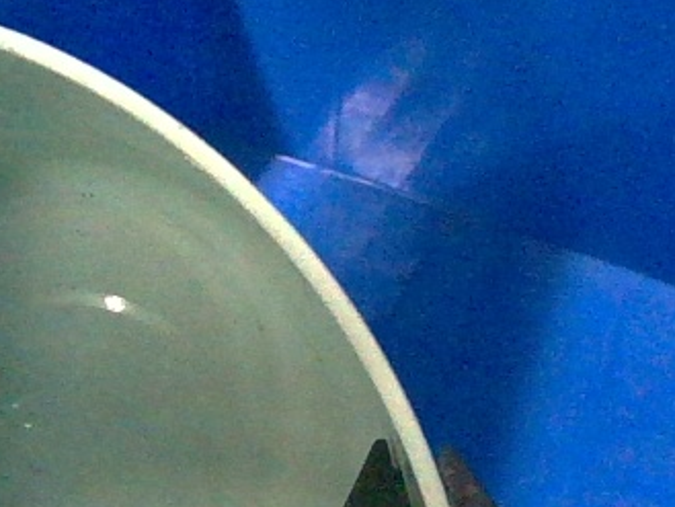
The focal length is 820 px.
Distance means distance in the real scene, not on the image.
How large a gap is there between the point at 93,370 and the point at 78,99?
0.055 meters

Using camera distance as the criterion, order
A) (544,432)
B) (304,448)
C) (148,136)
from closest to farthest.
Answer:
(148,136)
(304,448)
(544,432)

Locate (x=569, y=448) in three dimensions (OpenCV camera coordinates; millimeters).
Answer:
(95, 80, 336)

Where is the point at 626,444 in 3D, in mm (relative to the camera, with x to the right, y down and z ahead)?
(120, 79, 339)

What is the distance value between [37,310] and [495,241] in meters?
0.322

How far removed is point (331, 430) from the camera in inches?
3.88

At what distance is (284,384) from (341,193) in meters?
0.335

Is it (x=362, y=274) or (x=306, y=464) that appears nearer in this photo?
(x=306, y=464)

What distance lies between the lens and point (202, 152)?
7.4cm

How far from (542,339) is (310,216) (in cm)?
13.1

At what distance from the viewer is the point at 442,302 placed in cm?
38.7

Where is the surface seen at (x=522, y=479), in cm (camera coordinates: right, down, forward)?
(7.3, 9.0, 32.5)

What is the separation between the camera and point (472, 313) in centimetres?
38.4

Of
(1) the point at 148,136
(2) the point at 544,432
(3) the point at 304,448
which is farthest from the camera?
(2) the point at 544,432

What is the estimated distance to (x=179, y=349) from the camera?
115 mm

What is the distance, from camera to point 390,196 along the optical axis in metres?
0.437

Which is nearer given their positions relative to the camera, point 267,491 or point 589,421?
point 267,491

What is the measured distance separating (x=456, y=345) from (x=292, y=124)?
153 mm

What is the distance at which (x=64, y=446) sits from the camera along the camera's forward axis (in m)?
0.121

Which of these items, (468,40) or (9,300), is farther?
(468,40)

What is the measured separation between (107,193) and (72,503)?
4.8 cm

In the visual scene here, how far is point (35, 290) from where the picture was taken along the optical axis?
4.62 inches

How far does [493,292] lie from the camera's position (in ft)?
1.287
